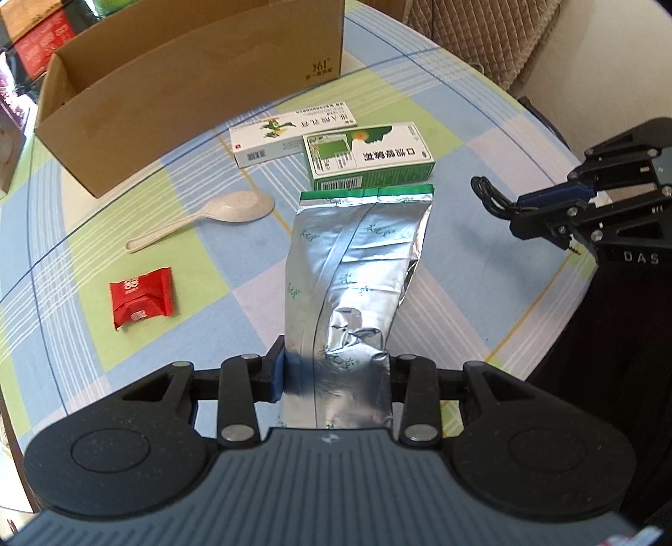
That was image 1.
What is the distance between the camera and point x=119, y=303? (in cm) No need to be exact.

It's 22 centimetres away.

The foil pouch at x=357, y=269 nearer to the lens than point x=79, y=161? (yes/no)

Yes.

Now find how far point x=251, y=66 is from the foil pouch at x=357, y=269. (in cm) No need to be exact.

27 centimetres

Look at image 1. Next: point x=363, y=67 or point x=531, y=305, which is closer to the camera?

It looks like point x=531, y=305 is nearer.

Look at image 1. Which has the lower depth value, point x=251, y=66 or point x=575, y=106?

Point x=251, y=66.

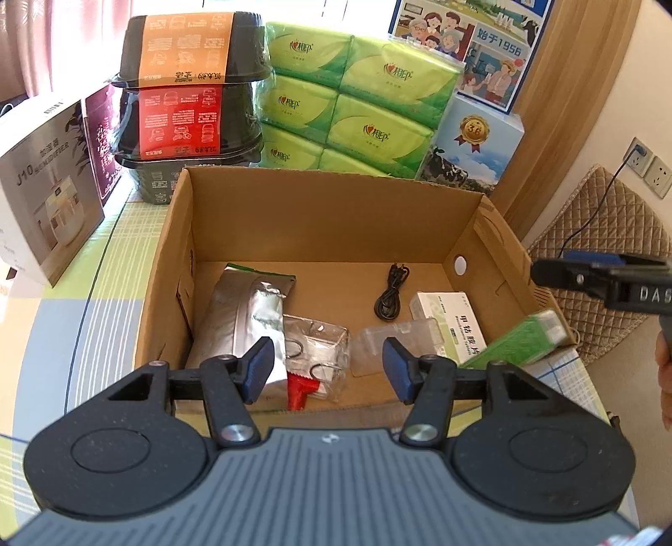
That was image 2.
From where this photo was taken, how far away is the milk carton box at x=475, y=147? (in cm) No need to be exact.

About 42 centimetres.

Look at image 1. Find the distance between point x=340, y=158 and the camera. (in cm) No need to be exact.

The camera is 27 centimetres from point x=340, y=158.

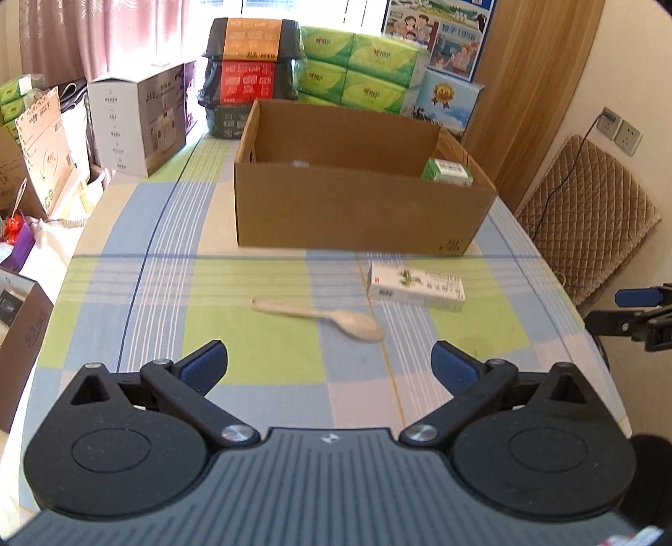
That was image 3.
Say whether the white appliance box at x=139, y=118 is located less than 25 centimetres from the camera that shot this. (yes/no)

No.

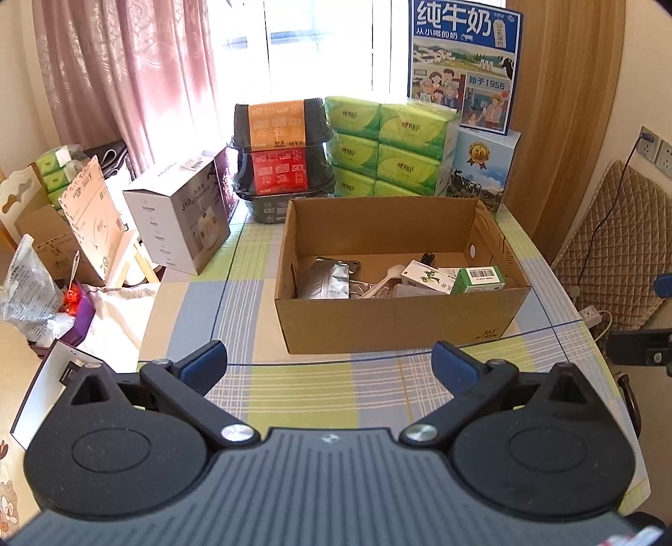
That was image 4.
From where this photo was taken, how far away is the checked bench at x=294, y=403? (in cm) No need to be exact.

The checked bench at x=294, y=403 sits about 39 centimetres away.

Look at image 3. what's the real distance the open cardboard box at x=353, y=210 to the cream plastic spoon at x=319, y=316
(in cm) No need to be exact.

approx 13 centimetres

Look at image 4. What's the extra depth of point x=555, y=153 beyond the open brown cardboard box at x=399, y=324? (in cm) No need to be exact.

That's about 32 centimetres.

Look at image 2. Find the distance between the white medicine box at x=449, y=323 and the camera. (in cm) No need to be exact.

The camera is 33 centimetres from the white medicine box at x=449, y=323.

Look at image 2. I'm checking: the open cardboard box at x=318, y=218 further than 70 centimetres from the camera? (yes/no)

No.

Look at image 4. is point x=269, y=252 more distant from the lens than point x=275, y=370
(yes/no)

Yes.

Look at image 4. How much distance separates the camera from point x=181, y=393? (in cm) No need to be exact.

I'd say 7 centimetres.

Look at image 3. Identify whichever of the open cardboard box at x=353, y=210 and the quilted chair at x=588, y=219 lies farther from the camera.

The quilted chair lies farther out.

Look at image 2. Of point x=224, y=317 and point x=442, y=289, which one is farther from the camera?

Point x=442, y=289.

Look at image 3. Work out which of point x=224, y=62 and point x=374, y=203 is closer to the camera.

Point x=374, y=203, by the look of it.

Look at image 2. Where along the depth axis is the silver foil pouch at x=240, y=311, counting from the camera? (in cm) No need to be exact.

It's 25 centimetres away.

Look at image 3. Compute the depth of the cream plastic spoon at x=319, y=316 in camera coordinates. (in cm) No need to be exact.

Close to 35 centimetres.

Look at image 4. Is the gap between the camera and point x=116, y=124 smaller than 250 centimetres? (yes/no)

Yes.

